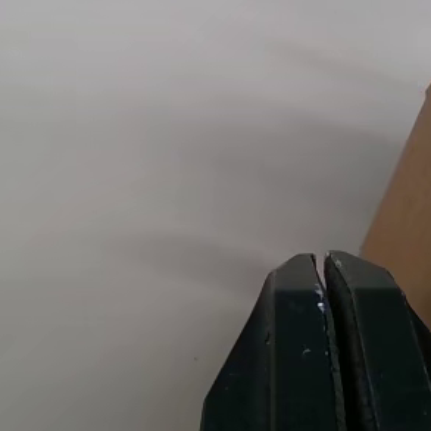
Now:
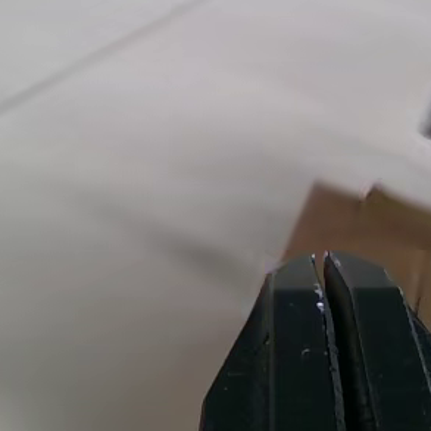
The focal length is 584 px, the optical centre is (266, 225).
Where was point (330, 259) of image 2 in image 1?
on the gripper
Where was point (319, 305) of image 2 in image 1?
on the gripper
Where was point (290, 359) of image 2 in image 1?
on the gripper
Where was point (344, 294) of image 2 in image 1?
on the gripper
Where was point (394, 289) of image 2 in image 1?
on the gripper
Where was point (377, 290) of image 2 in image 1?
on the gripper
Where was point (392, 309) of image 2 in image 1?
on the gripper
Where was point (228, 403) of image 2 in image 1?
on the gripper
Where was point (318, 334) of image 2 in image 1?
on the gripper
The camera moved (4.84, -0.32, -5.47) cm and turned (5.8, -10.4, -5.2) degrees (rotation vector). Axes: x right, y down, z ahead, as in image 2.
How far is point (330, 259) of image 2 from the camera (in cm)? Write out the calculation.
In image 1: it moves with the camera, so can't triangulate
Estimated depth ≈ 8.5 cm
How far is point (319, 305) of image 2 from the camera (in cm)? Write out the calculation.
In image 1: it moves with the camera, so can't triangulate
Estimated depth ≈ 7.4 cm
